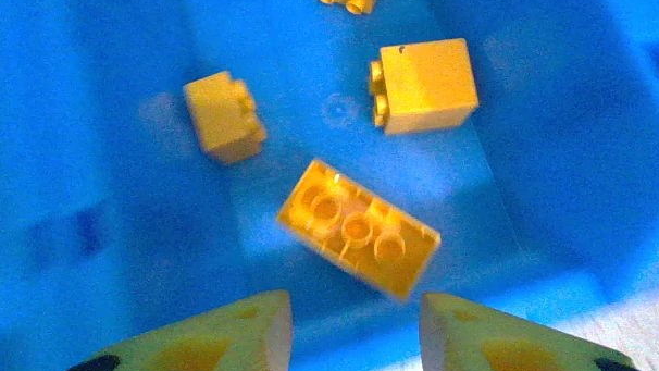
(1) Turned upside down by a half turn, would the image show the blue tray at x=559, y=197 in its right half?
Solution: no
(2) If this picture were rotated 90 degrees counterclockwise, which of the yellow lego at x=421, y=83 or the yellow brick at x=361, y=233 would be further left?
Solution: the yellow lego
